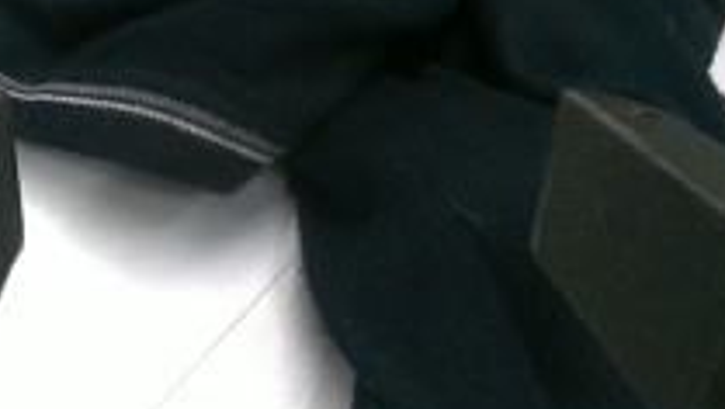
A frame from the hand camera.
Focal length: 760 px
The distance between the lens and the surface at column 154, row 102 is 22 cm.
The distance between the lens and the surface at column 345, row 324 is 22 cm.
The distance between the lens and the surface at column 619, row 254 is 10 cm.
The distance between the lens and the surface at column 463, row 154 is 25 cm.
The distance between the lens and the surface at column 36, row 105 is 22 cm.
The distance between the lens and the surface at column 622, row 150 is 10 cm.
